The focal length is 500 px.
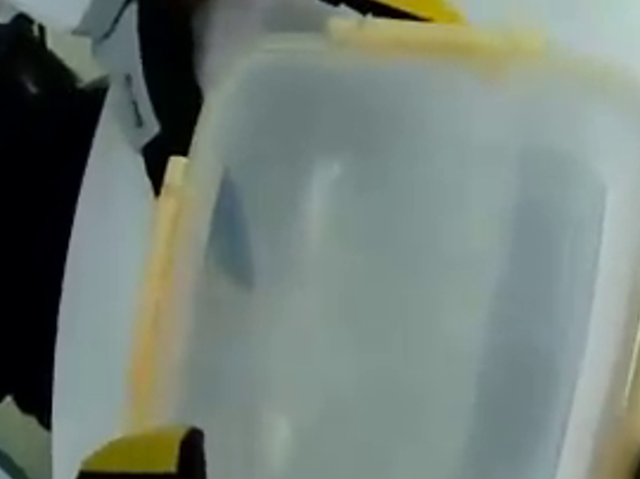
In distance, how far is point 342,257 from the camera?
204mm

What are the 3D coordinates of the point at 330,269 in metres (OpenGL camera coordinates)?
(0.004, -0.012, -0.205)

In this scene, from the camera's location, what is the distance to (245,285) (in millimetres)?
216

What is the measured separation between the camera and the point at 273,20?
0.766ft

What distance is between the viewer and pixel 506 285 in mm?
180

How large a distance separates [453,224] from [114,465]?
0.149 m

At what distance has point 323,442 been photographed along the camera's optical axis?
19.8 centimetres

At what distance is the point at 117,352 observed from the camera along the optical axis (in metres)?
0.242

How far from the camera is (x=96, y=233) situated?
0.258 meters

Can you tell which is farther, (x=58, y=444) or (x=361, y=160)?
(x=58, y=444)

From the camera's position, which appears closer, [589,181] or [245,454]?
[589,181]

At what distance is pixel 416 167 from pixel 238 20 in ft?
0.419

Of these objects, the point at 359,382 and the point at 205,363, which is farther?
the point at 205,363

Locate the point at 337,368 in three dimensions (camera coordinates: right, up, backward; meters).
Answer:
(0.006, -0.052, -0.200)

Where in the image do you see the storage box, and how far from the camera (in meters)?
(404,368), 0.190 meters

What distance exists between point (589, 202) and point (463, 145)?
2.12 inches

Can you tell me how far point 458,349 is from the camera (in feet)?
0.602

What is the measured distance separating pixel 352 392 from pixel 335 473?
0.037 m
